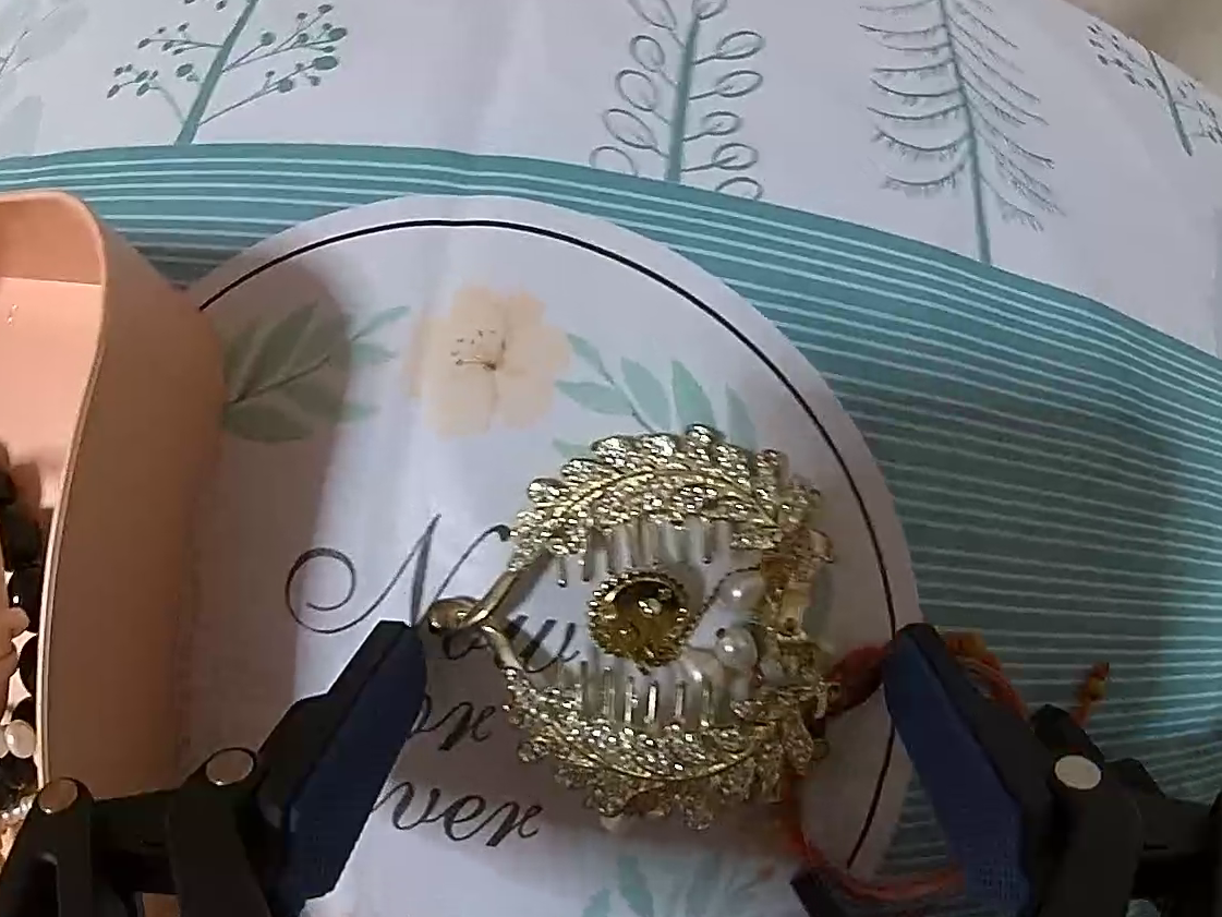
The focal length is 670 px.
How wide does the hand have to open to take the gold leaf-shaped hair comb? (in centimetres) 7.2
Compute the depth of the pink tray in camera coordinates. (in centimetres) 8.9
From the camera, how far is the gold leaf-shaped hair comb? (in centimetres) 11.2
